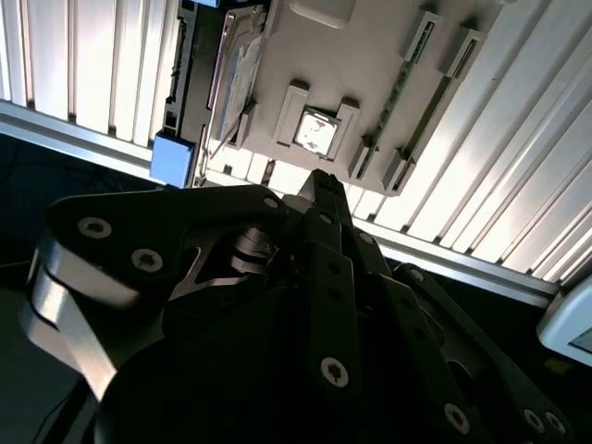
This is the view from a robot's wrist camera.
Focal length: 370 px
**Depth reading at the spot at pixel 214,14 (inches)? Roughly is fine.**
6 inches

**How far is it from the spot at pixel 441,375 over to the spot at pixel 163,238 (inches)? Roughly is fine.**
3 inches

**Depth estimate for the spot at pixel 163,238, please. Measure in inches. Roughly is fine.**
3 inches

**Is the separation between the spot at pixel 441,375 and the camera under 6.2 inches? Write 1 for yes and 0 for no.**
1

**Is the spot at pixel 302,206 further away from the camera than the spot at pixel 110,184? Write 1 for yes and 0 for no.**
0

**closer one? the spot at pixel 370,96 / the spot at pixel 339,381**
the spot at pixel 339,381

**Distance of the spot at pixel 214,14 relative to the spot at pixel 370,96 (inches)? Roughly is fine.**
7 inches

